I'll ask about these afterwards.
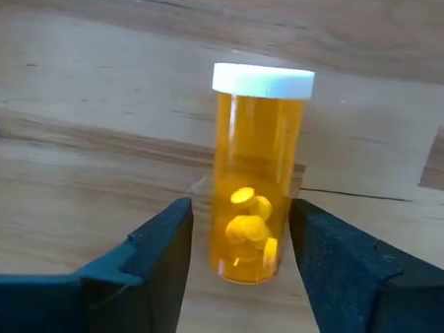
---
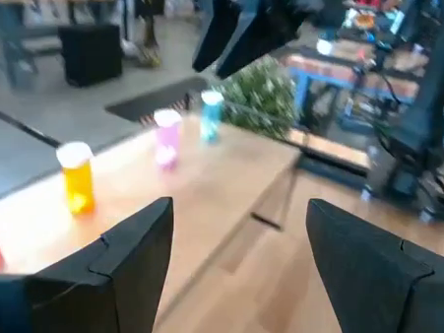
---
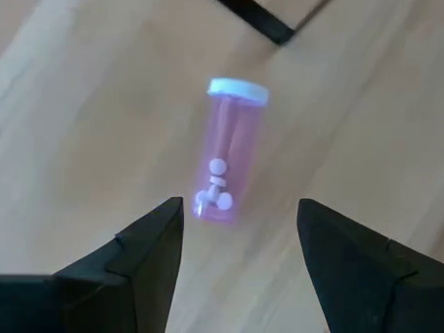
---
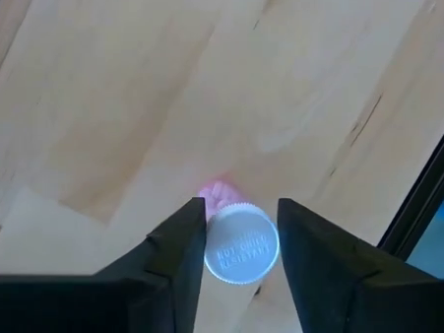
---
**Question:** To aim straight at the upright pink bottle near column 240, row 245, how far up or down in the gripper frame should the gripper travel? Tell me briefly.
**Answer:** About 0.3 inches down.

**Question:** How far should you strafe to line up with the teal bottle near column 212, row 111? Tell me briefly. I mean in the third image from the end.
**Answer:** 0.7 inches to the left or so.

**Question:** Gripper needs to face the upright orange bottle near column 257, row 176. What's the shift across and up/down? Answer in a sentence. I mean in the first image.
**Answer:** Shift 0.1 inches to the right and 0.7 inches up.

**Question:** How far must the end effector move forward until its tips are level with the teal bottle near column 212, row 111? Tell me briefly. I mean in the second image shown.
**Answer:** Approx. 12.8 inches.

